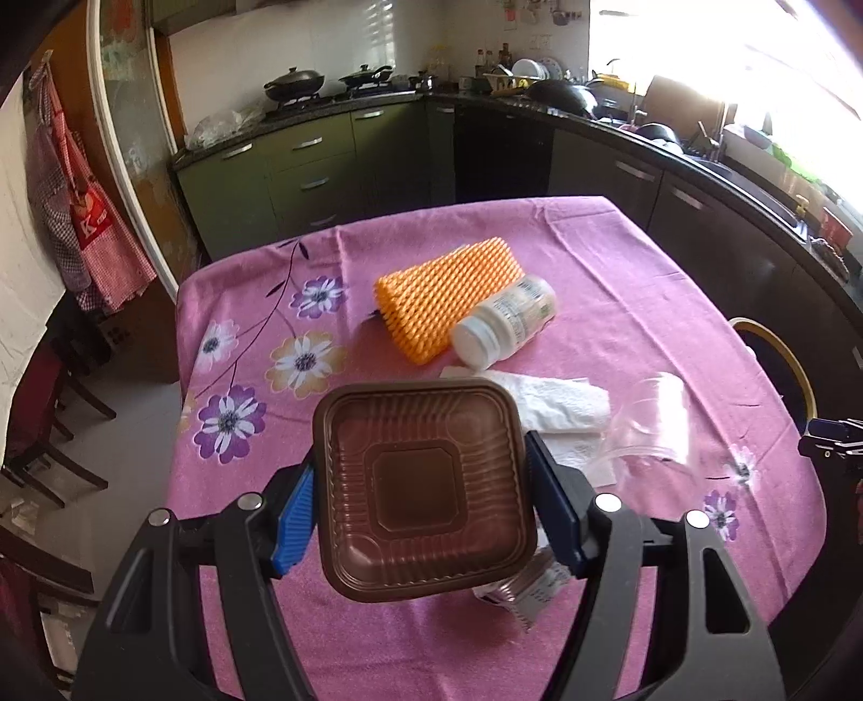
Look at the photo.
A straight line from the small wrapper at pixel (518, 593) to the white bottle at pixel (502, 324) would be 16.9 cm long.
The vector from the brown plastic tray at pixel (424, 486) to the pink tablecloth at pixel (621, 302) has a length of 29.5 cm.
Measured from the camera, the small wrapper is 12.4 cm away.
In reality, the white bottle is 4.3 cm wide.
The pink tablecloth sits 29.6 cm from the camera.
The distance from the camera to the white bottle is 22.5 cm.
